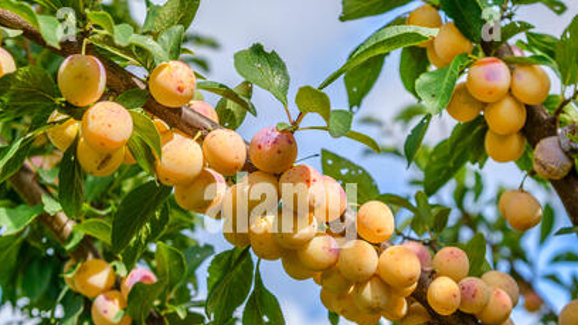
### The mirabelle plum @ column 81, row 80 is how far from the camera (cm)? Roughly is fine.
44 cm

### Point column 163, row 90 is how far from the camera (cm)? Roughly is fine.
46 cm

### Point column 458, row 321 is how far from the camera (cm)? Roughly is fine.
51 cm

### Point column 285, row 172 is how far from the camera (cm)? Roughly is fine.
46 cm

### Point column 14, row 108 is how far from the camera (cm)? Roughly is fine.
47 cm

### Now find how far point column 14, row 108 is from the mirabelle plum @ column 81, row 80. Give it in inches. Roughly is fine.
2 in

